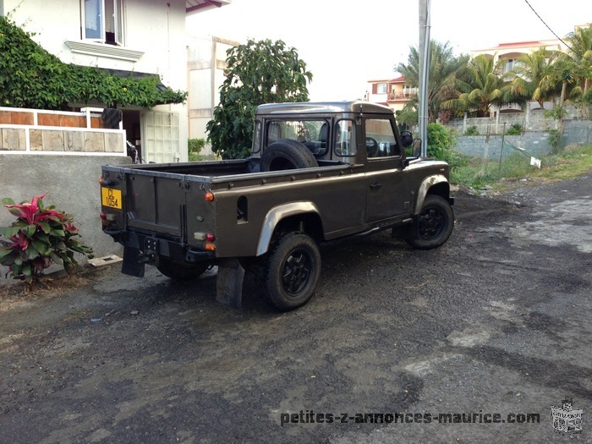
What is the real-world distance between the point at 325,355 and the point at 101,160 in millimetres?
4461

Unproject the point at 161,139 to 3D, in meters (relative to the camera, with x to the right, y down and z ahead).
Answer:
(-3.19, -1.97, 12.72)

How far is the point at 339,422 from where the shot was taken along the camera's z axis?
3.30 metres

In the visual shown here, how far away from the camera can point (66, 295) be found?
19.6 ft

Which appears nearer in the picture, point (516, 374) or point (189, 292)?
point (516, 374)

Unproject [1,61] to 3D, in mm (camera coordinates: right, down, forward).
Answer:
(-5027, -2741, 9117)

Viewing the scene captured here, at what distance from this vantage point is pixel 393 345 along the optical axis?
441 cm

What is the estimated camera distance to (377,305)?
5395mm

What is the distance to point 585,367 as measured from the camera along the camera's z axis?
3951 mm

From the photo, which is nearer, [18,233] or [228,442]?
[228,442]

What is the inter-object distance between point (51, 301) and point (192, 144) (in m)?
20.1

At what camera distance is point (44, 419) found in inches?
133

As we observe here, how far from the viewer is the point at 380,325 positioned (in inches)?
192

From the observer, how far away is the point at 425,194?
7176mm

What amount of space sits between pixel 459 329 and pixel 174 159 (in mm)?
9650

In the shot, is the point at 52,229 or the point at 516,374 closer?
the point at 516,374

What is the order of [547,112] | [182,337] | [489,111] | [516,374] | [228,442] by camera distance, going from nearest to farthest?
[228,442], [516,374], [182,337], [547,112], [489,111]

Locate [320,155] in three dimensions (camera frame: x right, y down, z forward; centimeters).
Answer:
(29, -77, 617)

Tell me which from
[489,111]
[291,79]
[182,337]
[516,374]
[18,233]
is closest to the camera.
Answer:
[516,374]

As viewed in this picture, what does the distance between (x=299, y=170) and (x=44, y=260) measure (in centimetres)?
303

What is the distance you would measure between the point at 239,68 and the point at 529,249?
5.70 m

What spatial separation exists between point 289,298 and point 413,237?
284 centimetres

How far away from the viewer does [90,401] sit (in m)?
3.61
